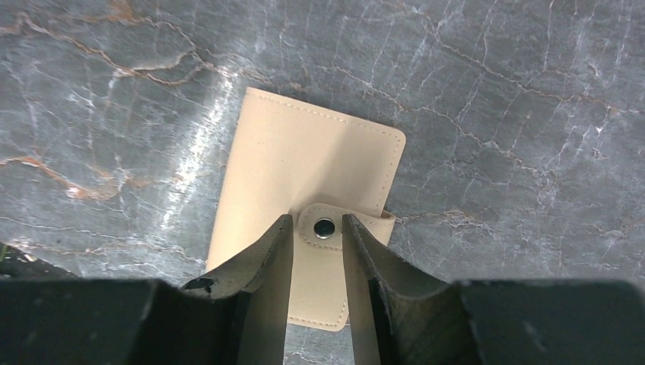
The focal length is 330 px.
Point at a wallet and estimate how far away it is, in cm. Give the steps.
Pixel: (314, 157)
Endpoints: (221, 192), (389, 235)
Apparent size = √((389 - 221)² + (235 - 192)²) = 173 px
True size ≈ 8.7 cm
Distance = focal length × true size / apparent size = 330 × 8.7 / 173 = 16.6 cm
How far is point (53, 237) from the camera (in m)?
0.171
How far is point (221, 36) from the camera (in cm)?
15.4
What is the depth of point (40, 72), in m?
0.156
